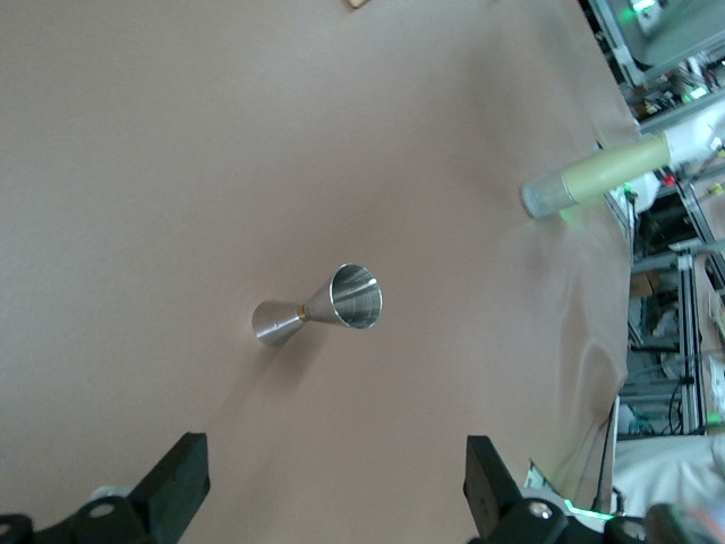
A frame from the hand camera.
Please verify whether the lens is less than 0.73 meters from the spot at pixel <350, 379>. yes
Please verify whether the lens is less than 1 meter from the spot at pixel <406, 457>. yes
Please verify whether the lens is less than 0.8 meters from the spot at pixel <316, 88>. yes
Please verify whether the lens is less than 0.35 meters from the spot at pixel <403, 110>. no
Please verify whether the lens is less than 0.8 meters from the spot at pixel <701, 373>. no
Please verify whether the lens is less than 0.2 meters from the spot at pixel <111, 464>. no
